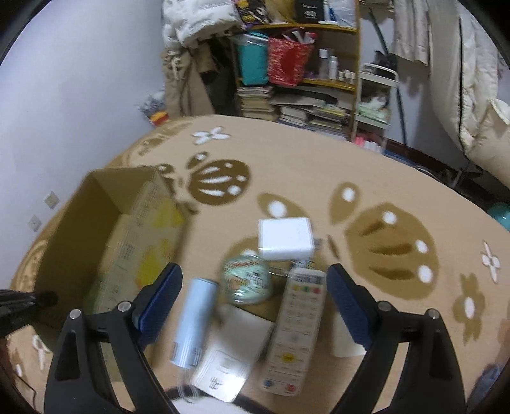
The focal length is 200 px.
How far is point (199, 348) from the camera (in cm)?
16.7
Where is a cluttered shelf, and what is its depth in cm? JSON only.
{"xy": [299, 66], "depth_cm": 72.3}
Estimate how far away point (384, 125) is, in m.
0.728
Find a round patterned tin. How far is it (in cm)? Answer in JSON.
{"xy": [247, 280], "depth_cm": 20.2}
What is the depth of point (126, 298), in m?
0.143
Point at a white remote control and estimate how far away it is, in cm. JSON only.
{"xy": [294, 331], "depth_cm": 17.0}
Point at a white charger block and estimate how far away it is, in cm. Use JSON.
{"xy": [285, 237], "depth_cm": 22.9}
